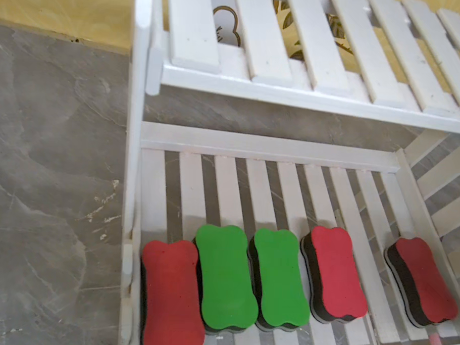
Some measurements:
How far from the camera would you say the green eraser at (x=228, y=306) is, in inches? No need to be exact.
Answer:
Approximately 9 in.
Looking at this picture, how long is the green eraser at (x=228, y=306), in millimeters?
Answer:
Approximately 68 mm.
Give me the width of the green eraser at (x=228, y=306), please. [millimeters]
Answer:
I'd say 35 mm.
